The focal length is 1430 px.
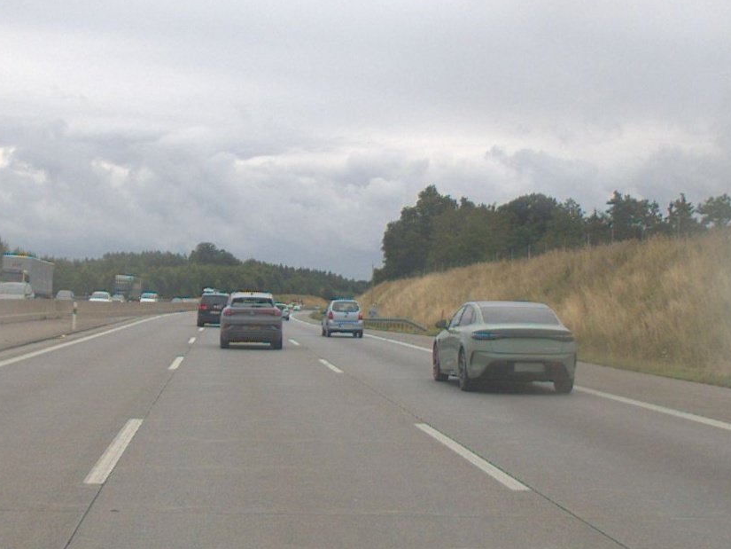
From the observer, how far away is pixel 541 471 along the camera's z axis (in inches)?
504

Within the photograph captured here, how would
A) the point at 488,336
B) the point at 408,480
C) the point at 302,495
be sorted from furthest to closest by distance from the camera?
the point at 488,336
the point at 408,480
the point at 302,495

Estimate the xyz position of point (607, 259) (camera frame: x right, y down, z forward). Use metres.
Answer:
(10.52, -0.63, 63.97)

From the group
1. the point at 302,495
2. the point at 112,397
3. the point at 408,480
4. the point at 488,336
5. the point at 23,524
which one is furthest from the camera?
the point at 488,336

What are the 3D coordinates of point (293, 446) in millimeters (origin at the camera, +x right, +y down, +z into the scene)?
(-731, 1664, 14497)

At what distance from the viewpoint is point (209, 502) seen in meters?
10.6

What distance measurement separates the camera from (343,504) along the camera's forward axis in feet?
34.8

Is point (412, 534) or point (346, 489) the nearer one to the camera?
point (412, 534)

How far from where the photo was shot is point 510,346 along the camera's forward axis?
73.9ft

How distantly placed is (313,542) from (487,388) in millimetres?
14314

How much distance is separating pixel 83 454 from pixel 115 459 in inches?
21.1

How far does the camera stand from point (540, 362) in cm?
2247

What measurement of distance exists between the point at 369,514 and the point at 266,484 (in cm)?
170

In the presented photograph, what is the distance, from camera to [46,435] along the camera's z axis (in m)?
15.0

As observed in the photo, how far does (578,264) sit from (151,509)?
6026 cm

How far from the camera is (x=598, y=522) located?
10.0m

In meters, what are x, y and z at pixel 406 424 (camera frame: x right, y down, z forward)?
(0.48, 1.72, 17.27)

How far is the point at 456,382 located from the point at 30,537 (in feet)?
57.0

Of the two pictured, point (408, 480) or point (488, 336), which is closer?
point (408, 480)

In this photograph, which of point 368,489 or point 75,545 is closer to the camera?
point 75,545

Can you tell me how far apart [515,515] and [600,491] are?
58.9 inches

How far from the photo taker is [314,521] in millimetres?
9727

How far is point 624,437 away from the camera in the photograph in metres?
16.1
